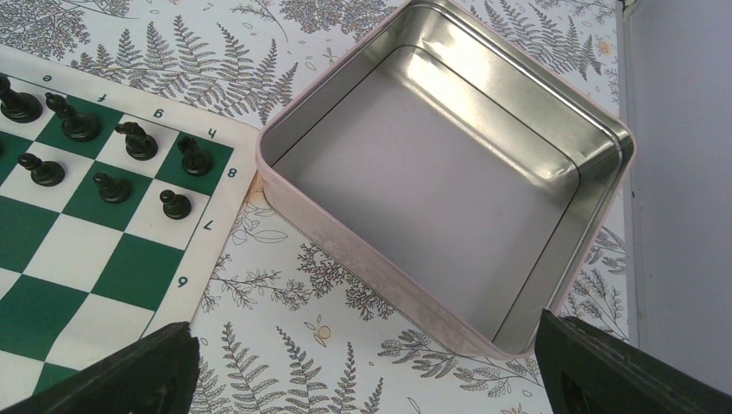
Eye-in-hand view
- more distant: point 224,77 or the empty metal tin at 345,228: point 224,77
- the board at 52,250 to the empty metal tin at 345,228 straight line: 16.8 centimetres
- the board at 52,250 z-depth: 20.7 centimetres
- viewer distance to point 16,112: 22.5 centimetres
